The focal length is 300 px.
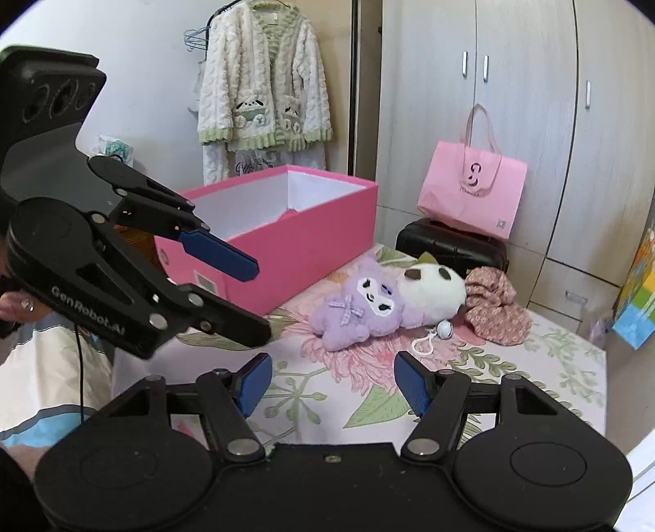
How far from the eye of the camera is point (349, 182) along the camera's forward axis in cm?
47.8

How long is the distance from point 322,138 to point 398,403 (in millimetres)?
1162

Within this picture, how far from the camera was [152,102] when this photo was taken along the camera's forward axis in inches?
44.20

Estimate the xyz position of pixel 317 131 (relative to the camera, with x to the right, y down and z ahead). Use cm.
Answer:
(-5.8, -64.8, 113.1)

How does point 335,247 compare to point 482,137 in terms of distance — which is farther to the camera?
point 482,137

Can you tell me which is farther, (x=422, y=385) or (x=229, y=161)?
(x=229, y=161)

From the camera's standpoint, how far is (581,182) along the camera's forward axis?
0.690 m

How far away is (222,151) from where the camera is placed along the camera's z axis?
1.016 m

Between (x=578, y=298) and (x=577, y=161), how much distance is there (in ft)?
1.620

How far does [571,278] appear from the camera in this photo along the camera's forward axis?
0.845 metres

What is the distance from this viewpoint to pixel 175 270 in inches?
14.51

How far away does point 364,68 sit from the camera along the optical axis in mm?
1062

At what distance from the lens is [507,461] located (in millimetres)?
47

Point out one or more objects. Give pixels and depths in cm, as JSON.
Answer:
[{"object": "white panda plush", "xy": [434, 287], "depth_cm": 31.3}, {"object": "pink floral cloth", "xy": [495, 311], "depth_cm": 31.3}, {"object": "open pink box", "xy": [287, 242], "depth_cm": 33.4}, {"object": "cardigan", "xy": [262, 82], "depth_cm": 92.0}, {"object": "pink tote bag", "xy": [471, 192], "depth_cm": 83.6}, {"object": "purple plush", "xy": [360, 311], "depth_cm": 30.8}]

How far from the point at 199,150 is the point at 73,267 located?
1.710 m

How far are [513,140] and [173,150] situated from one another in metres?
1.568

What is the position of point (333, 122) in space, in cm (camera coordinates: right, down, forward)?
(0.8, -74.9, 123.0)

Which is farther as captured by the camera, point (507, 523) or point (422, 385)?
point (422, 385)
